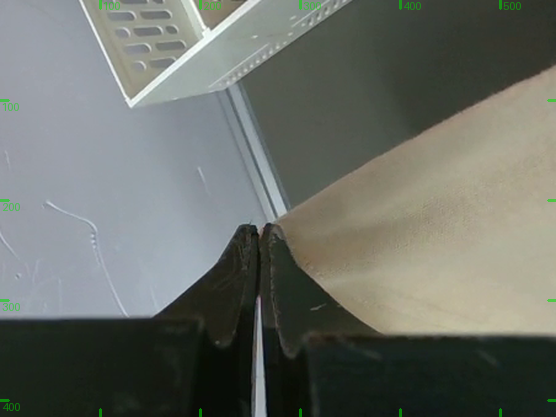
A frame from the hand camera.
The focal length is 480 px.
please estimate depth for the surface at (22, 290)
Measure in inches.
approx. 10.9 inches
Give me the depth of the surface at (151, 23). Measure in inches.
approx. 12.5 inches
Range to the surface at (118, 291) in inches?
approx. 12.7 inches
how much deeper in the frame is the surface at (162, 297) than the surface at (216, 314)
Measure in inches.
approx. 10.5 inches
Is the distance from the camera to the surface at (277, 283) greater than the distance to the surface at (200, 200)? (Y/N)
N
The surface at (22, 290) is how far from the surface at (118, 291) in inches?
approx. 2.5 inches
